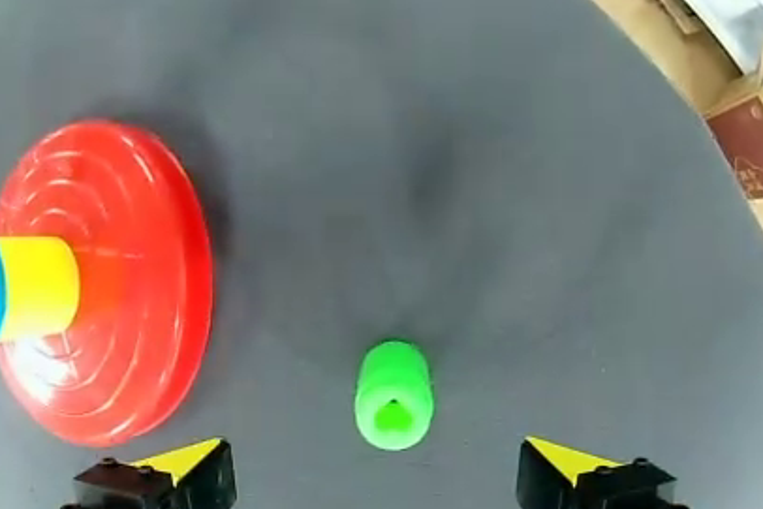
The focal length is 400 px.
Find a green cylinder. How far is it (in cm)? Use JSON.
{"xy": [393, 404], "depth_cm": 12.3}
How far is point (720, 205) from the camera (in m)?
0.164
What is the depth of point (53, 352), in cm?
14.8
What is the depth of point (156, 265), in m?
0.145
